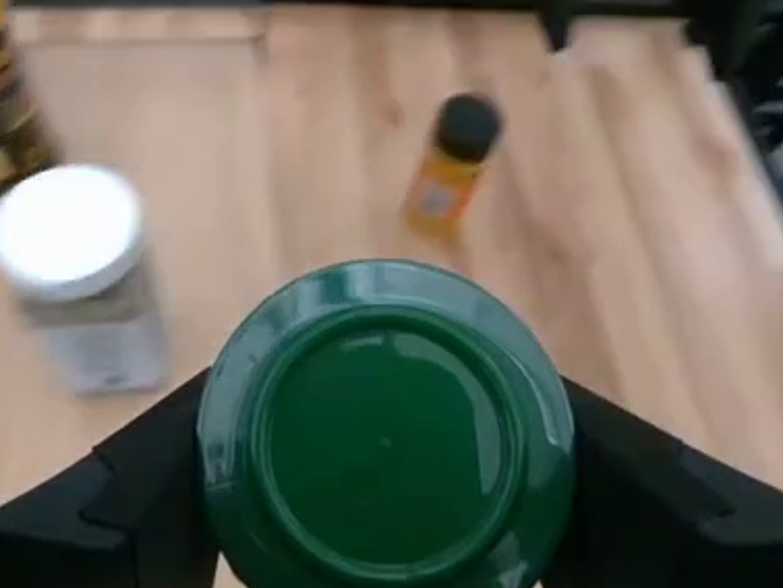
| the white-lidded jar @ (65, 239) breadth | 0.042 m. |
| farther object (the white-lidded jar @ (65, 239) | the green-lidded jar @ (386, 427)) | The white-lidded jar. |
